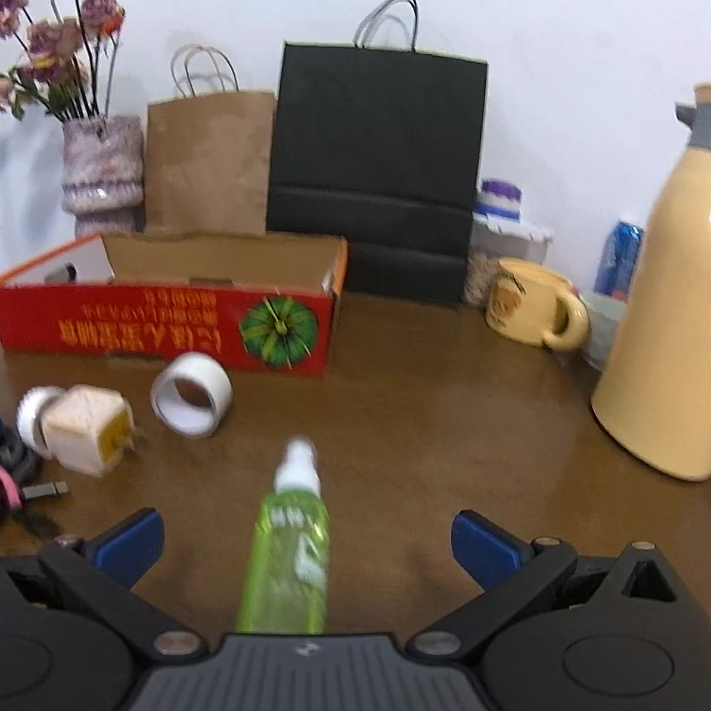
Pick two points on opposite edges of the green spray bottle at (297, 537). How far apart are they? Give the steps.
True span ~ 3.1 cm
Edge pixels: (255, 533), (329, 541)
Span in the image = sqrt((329 - 255)**2 + (541 - 533)**2) = 74 px
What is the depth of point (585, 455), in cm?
28.6
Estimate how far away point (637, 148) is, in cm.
45.1
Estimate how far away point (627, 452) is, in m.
0.293
